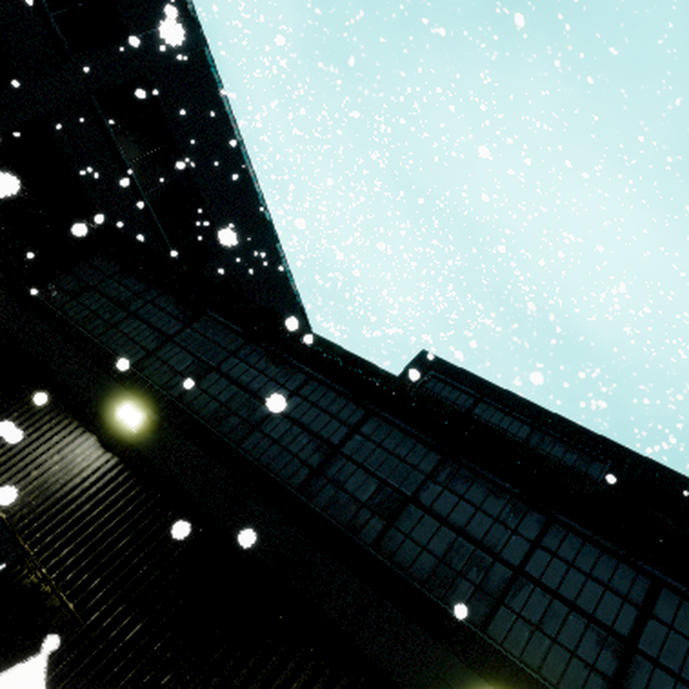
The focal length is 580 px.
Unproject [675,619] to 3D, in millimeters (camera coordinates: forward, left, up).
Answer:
(5384, -3160, -2591)

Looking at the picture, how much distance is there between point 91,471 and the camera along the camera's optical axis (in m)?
8.29

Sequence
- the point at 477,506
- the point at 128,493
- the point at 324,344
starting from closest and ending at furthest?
the point at 477,506, the point at 128,493, the point at 324,344

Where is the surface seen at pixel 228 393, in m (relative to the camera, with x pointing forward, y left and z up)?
(8.90, 1.59, -0.67)

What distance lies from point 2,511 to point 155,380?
2.39m

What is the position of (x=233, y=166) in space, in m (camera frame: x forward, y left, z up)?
(21.95, 3.96, 6.70)

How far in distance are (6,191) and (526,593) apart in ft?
18.2

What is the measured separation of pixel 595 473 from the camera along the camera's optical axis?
9.73m

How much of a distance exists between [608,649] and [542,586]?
2.57 feet

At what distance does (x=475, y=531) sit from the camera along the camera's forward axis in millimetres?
6492

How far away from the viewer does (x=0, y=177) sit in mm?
3303

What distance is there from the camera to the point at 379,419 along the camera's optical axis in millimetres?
7887

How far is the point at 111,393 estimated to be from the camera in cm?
926

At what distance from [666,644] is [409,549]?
262cm

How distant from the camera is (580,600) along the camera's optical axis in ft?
18.8

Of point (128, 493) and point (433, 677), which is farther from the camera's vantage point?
point (128, 493)

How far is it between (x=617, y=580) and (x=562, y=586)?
545 mm

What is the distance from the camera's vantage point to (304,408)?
27.4ft

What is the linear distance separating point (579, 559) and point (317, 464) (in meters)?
3.28

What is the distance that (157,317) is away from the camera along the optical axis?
10.6m

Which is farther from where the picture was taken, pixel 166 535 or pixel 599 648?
pixel 166 535

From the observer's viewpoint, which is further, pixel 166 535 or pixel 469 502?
pixel 166 535

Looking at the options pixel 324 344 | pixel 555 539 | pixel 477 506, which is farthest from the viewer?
pixel 324 344
